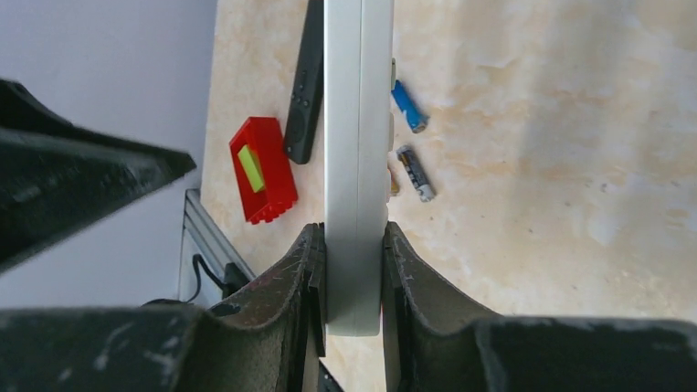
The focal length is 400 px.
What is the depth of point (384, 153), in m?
0.115
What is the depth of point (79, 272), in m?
0.626
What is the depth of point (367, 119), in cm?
11.3
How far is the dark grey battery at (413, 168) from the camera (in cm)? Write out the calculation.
Actual size ~ 4.3 cm
Opposite edges: (401, 146), (430, 199)
Size in the image = sqrt((430 - 401)**2 + (199 - 146)**2) = 60 px
Depth = focal length * actual size / size in the image = 400 * 4.3 / 60 = 28.7 cm
